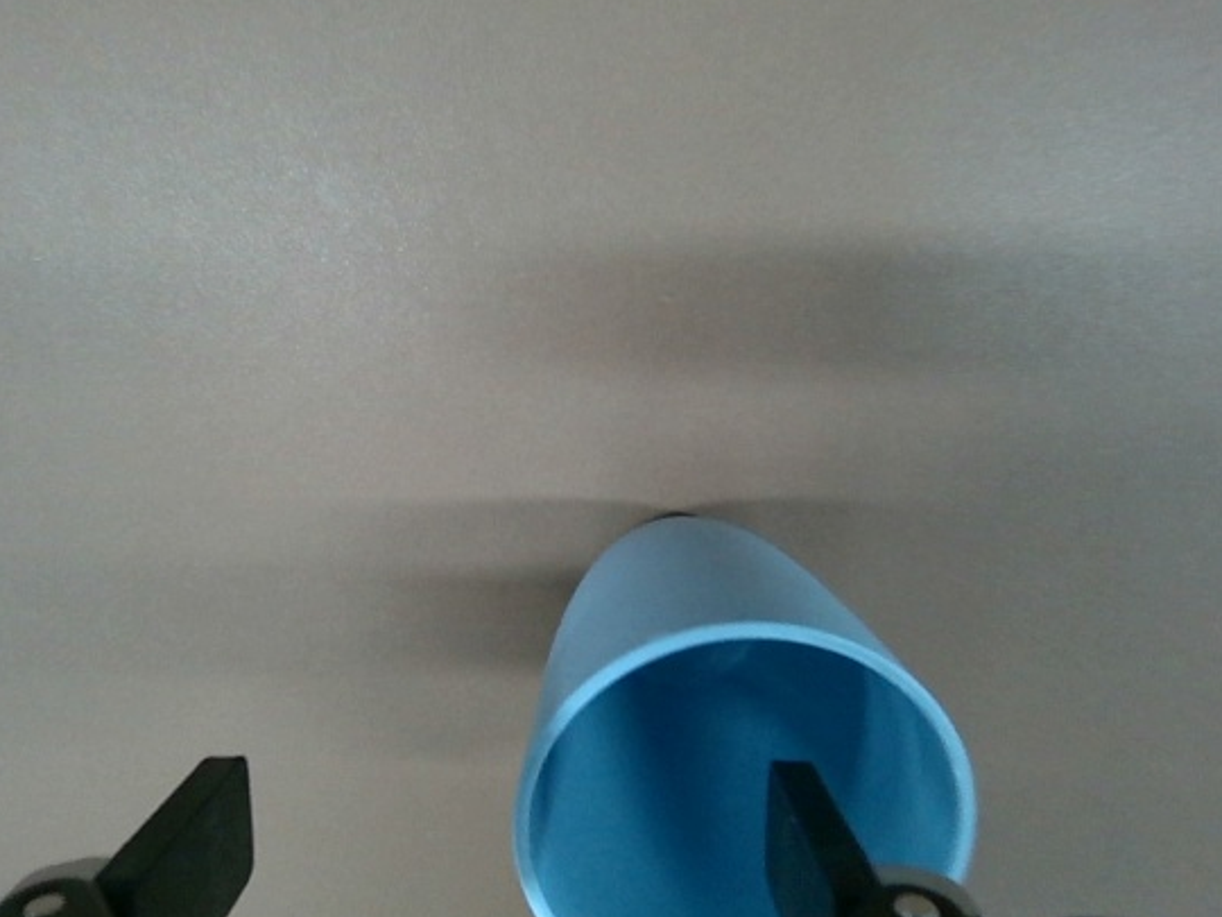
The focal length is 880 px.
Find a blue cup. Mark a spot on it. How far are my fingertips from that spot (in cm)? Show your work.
Where the fingertips would meet: at (508, 812), depth ≈ 16.4 cm
Blue cup: at (704, 664), depth ≈ 24.7 cm
Forward = object depth − fingertip depth = 24.7 − 16.4 = 8.3 cm
Right of the fingertips ≈ 5.0 cm
Down from the fingertips ≈ -1.0 cm
Distance = √(forward² + right² + down²) = √(8.3² + 5.0² + (-1.0)²) = 9.7 cm
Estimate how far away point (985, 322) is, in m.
0.23
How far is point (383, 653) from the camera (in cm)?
25.0
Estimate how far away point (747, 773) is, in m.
0.21
